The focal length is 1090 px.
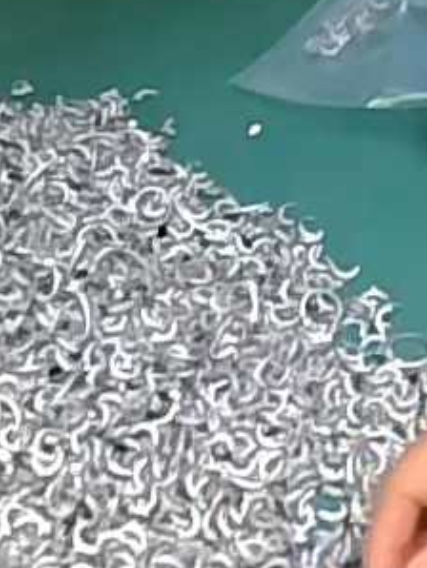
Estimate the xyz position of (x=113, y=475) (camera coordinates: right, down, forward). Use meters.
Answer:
(-0.040, 0.075, 0.449)

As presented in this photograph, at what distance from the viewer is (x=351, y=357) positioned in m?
0.498

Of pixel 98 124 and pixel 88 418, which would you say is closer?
pixel 88 418

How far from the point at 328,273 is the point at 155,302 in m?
0.085

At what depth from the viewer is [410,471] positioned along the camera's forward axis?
1.194 ft

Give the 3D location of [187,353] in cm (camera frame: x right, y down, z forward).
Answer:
(-1.1, 3.0, 49.5)

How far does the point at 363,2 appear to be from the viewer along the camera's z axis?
0.666m

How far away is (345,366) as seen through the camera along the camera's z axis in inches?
19.45

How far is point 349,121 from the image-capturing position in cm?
58.4

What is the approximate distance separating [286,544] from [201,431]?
57mm

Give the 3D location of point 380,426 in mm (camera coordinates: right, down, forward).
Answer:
(71, 59, 473)

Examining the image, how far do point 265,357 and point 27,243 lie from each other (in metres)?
0.129

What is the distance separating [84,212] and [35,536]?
0.169 meters

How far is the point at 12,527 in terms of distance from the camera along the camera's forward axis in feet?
1.443

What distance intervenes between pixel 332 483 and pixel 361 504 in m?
0.015

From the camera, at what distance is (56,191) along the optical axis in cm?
55.3

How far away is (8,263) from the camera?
1.674 ft

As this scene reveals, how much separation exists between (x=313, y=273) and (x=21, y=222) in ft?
0.473

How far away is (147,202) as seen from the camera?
21.71 inches
